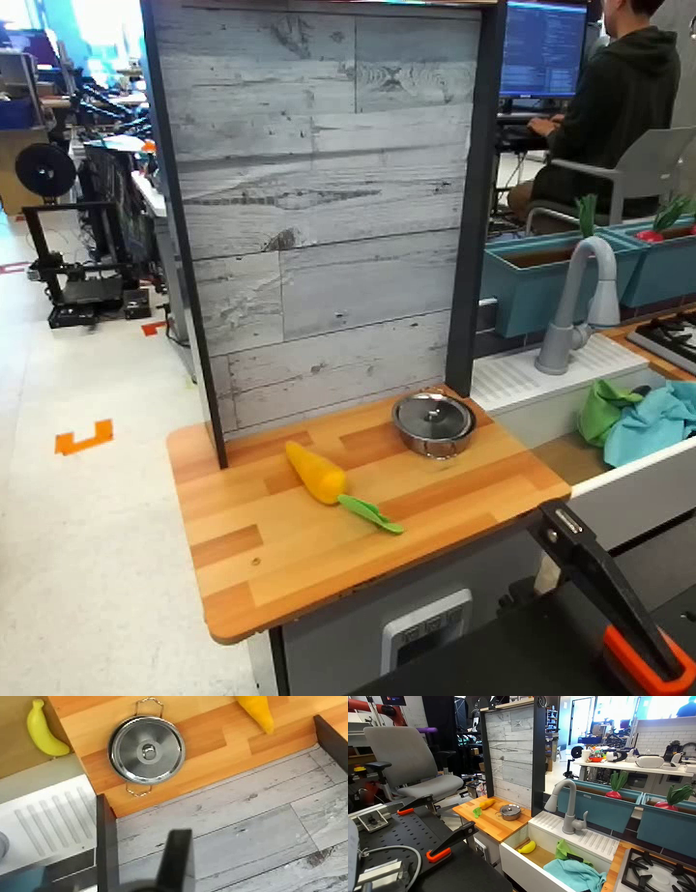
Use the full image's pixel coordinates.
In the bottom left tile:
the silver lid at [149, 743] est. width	3.9 inches
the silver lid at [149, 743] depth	26.0 inches
